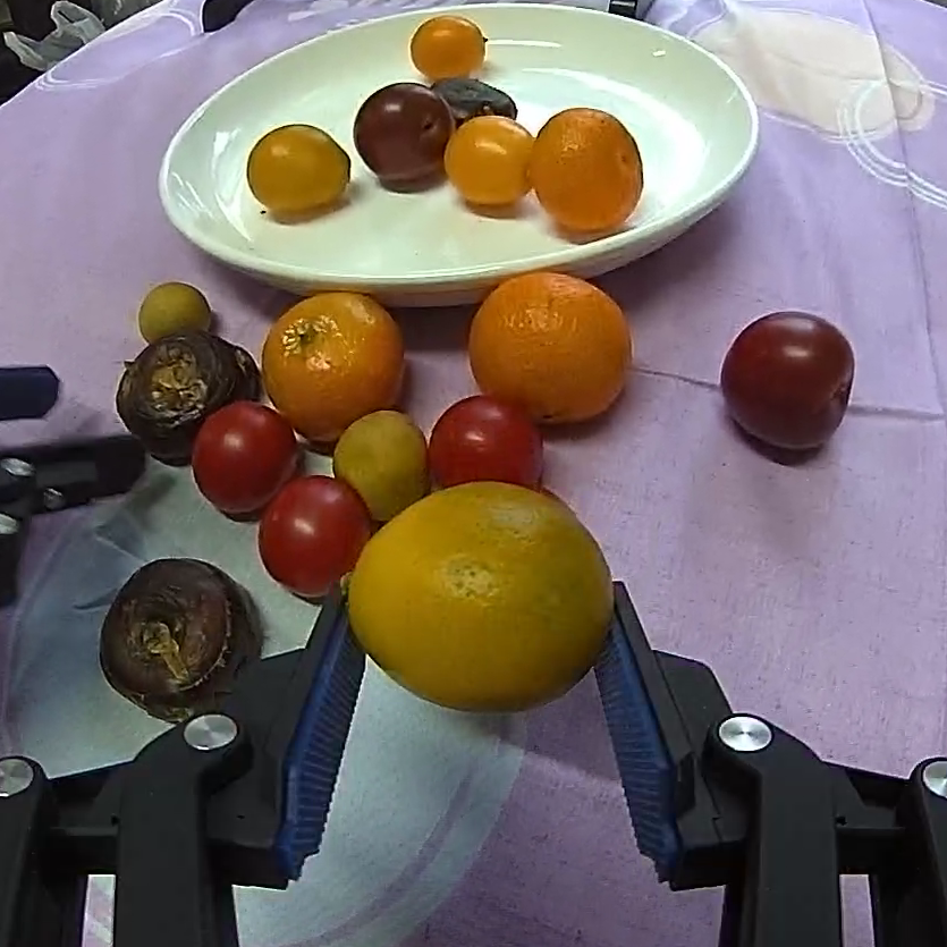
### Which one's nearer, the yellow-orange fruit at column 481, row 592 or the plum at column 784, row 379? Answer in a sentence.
Looking at the yellow-orange fruit at column 481, row 592 and the plum at column 784, row 379, the camera sits closer to the yellow-orange fruit.

